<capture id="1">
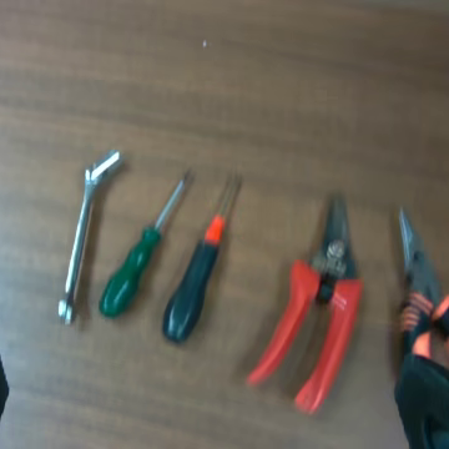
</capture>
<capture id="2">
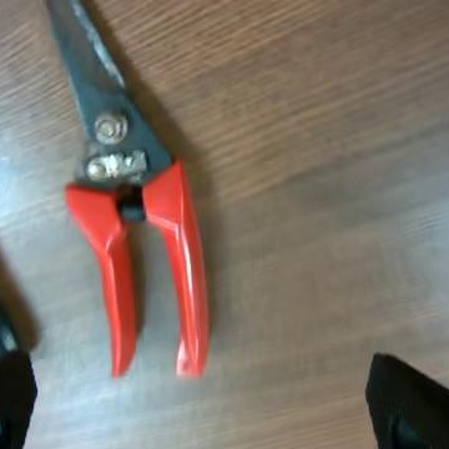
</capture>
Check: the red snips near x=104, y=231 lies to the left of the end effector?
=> Yep.
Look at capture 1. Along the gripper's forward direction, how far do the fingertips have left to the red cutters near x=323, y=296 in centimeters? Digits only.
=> 16.7
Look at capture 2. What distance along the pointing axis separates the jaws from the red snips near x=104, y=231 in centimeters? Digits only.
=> 7.6
